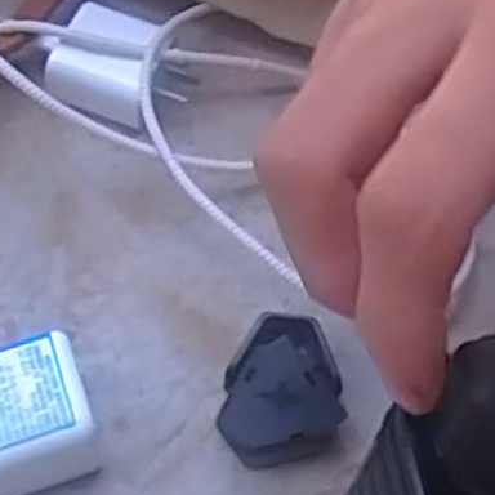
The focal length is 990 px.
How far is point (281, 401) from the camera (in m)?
0.33
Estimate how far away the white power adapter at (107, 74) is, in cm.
41.0
